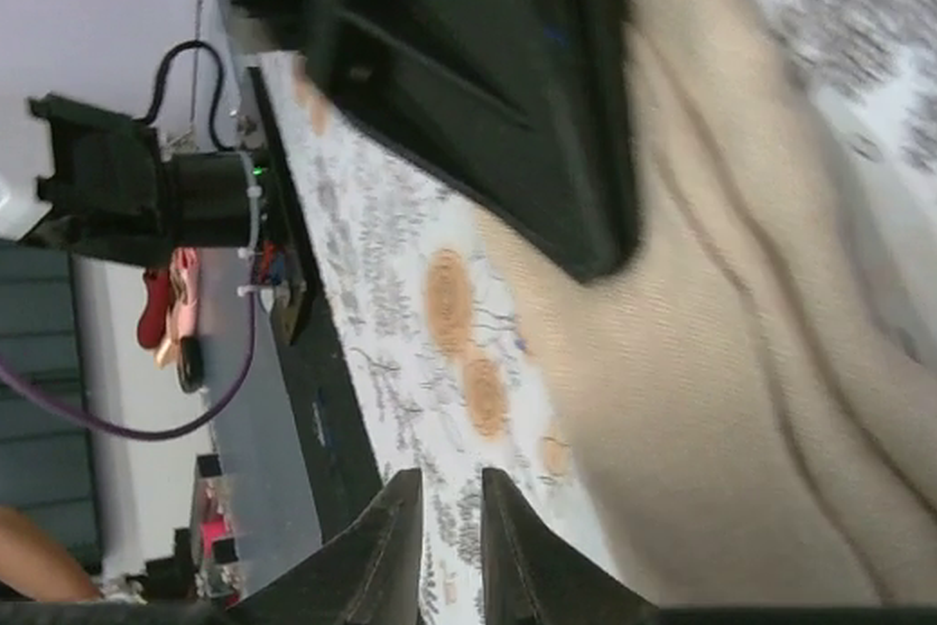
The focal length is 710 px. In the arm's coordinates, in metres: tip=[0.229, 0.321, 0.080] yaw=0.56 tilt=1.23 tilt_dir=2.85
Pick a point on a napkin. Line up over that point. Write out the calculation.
Napkin: pixel (782, 367)
Going straight down, the gripper lands at: (602, 467)
Gap right in the image ≈ 0.051 m
Gap up in the image ≈ 0.026 m
Image right, in the arm's axes = (cos(yaw), sin(yaw)) = (cos(0.56), sin(0.56)) = (0.847, 0.531)
Image up, in the arm's axes = (-sin(yaw), cos(yaw)) = (-0.531, 0.847)
Move = gap right × image right + gap up × image up = 0.051 × (0.847, 0.531) + 0.026 × (-0.531, 0.847) = (0.029, 0.049) m
Target = tip + move = (0.229, 0.321) + (0.029, 0.049) = (0.258, 0.370) m
Distance to move = √(0.029² + 0.049²) = 0.057 m
Lined up before moving (within 0.02 m)? 0.057 ≥ 0.02, so no
